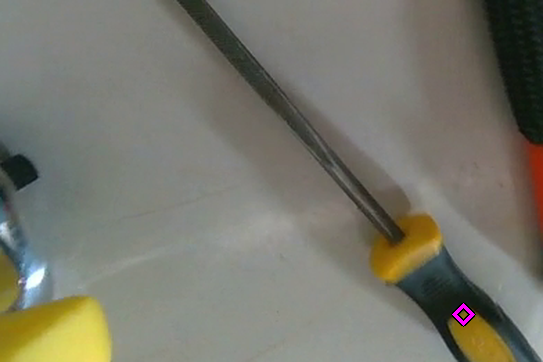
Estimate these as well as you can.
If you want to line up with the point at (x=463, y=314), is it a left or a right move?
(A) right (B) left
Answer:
A
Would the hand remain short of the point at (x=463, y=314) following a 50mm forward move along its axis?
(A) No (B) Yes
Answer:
A
